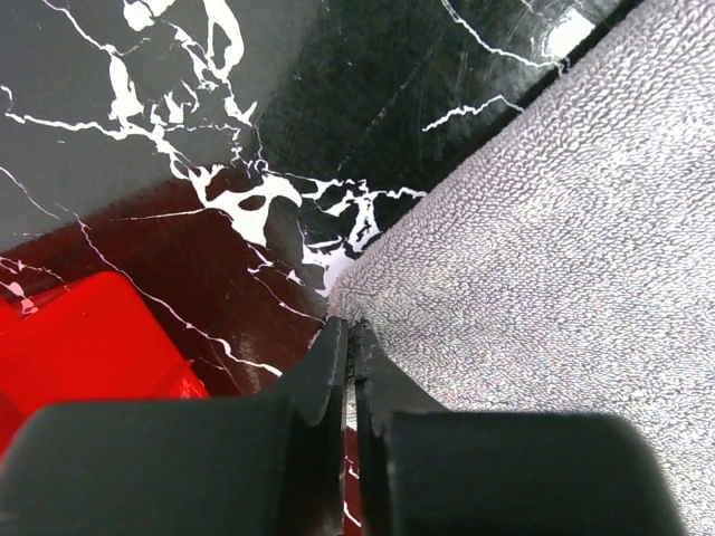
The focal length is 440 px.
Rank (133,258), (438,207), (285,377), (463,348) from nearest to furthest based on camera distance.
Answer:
1. (285,377)
2. (438,207)
3. (463,348)
4. (133,258)

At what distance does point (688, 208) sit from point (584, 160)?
0.03m

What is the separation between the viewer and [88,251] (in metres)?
0.17

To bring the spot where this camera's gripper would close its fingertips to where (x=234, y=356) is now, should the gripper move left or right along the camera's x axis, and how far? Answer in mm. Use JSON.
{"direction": "left", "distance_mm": 49}

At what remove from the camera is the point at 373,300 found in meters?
0.14

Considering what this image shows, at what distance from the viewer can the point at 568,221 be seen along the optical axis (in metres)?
0.12

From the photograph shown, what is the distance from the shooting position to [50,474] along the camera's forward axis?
0.099 ft

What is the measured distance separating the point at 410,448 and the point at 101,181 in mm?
153

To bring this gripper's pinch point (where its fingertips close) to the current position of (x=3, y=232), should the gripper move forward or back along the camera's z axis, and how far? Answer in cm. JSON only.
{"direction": "forward", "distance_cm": 2.2}

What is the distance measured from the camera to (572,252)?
119mm

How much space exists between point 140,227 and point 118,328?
37 mm

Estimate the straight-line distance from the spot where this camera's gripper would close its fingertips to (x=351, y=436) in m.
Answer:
0.06

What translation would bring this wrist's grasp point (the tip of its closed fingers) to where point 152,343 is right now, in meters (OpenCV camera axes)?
(-0.076, 0.008, 0.014)

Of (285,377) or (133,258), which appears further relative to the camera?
(133,258)

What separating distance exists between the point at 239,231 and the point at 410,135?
0.07 metres

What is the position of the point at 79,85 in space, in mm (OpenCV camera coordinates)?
(-86, -58, 133)

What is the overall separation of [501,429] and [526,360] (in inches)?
4.61

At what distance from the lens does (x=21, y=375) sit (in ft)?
0.38

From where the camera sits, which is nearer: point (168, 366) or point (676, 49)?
point (676, 49)

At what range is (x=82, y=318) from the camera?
141 mm

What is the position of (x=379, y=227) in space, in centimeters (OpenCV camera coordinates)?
(0.6, -1.4, 13.5)

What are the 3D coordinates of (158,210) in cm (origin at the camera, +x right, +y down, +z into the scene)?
(-7.0, -2.1, 15.0)

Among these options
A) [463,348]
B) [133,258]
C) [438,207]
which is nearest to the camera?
[438,207]

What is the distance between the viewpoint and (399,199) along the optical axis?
5.07 inches

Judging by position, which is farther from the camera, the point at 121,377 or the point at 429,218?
the point at 121,377

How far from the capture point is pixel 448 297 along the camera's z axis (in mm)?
134

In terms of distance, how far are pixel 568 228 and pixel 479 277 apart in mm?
27
